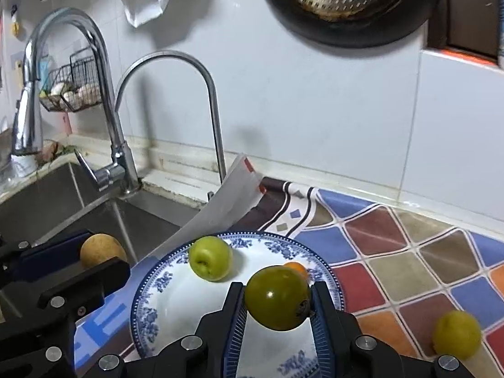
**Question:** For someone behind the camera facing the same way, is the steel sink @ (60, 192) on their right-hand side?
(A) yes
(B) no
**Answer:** B

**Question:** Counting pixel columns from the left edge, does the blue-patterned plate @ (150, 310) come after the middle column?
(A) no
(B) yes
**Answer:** A

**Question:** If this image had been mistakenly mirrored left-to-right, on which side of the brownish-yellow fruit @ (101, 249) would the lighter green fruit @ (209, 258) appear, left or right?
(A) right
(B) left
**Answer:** B

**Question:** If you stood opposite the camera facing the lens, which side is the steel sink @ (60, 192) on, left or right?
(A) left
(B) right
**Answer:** B

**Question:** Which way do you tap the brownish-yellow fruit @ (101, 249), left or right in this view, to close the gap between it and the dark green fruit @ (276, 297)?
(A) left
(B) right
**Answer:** B

